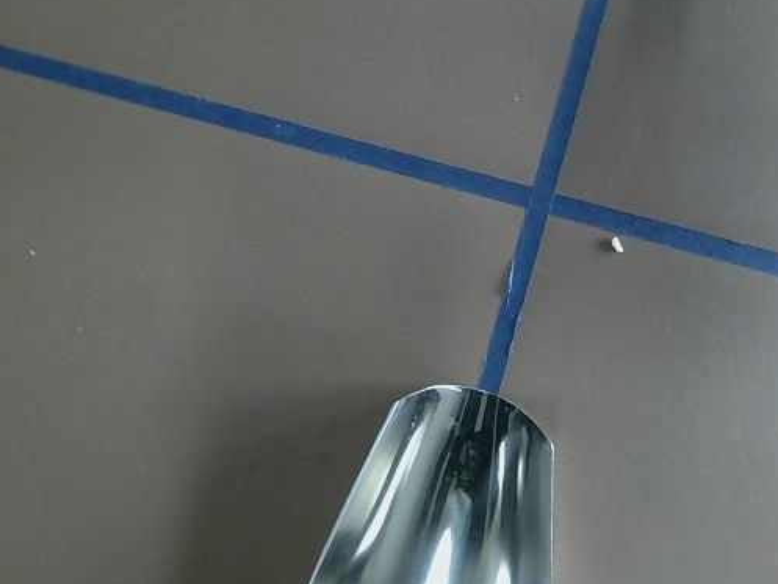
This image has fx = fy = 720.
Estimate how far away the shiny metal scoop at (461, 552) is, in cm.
29.8
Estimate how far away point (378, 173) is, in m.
0.324
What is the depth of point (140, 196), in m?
0.324
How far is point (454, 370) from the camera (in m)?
0.321
